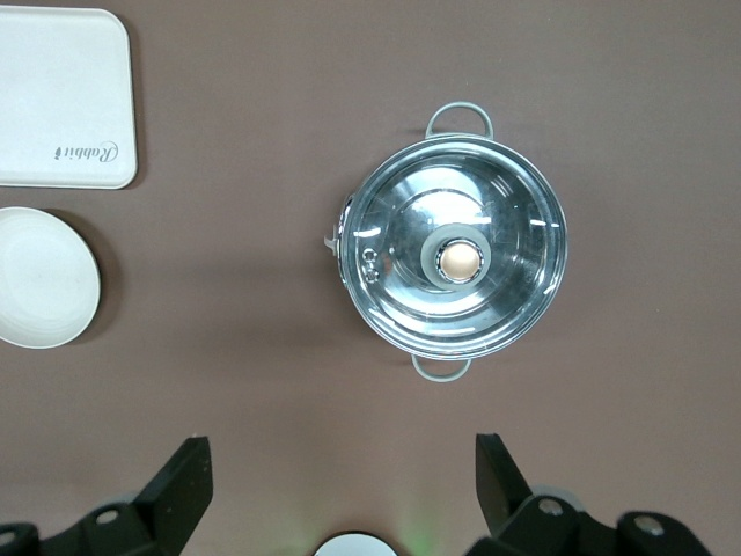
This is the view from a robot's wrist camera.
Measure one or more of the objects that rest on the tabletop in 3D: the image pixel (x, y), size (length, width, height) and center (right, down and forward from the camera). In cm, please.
silver pot with lid: [454, 247], [27.2, 26.2, 17.7], [9.6, -1.6, 52.4] cm

